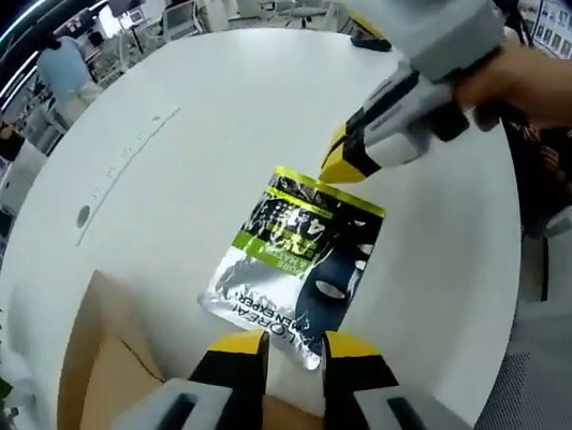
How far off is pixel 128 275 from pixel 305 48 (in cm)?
53.2

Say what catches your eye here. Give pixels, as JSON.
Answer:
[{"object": "brown cardboard box", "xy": [102, 368]}]

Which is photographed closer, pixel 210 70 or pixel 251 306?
pixel 251 306

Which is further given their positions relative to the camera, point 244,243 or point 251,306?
point 244,243

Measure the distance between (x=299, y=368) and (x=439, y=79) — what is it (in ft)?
0.715

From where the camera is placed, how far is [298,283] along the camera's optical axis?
0.185 metres

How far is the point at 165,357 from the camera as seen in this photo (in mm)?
164

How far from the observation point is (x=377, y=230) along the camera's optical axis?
0.202 metres

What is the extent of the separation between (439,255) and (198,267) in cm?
23.8

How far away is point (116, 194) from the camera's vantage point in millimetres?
268

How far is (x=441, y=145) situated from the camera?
0.246m

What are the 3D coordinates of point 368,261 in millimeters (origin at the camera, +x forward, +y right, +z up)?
(190, 74, -41)

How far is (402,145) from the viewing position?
0.111m

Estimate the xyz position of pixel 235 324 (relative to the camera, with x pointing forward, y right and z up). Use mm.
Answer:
(176, -44, -93)

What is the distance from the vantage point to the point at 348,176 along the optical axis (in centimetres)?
16.7

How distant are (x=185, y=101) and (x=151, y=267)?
30.1 centimetres

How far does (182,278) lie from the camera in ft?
0.657

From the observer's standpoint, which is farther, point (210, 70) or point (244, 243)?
point (210, 70)
